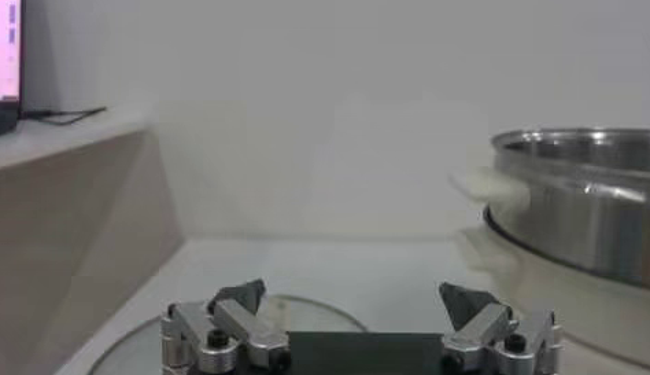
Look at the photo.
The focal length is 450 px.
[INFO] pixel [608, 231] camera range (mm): 284
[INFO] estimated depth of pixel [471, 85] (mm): 700
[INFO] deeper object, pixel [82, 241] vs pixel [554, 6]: pixel [82, 241]
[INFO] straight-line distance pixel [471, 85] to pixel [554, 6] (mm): 168
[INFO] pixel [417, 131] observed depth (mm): 723
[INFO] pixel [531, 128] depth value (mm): 706
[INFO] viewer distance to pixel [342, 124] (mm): 731
